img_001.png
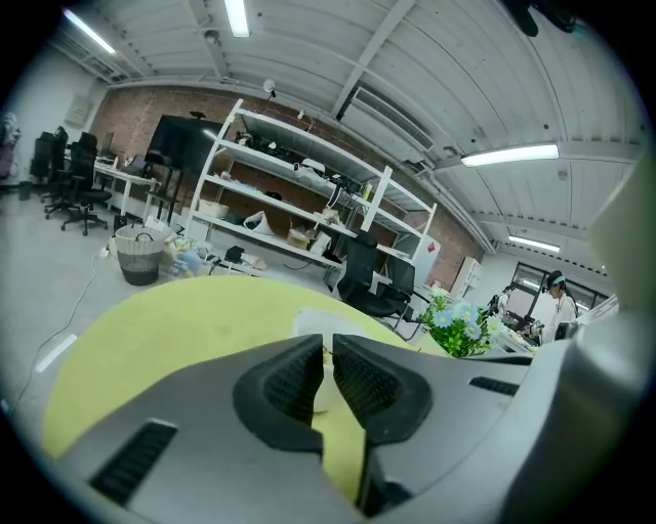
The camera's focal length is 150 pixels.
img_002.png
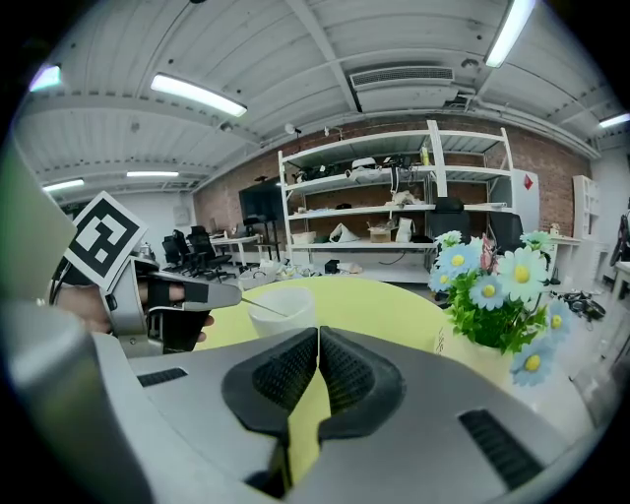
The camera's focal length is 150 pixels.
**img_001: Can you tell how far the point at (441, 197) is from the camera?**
The camera is 2.84 m from the point at (441, 197).

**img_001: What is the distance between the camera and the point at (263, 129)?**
Around 1.63 m.

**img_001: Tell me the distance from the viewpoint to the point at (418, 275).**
About 2.66 m from the camera.

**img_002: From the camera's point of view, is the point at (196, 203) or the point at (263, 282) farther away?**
The more distant is the point at (196, 203).

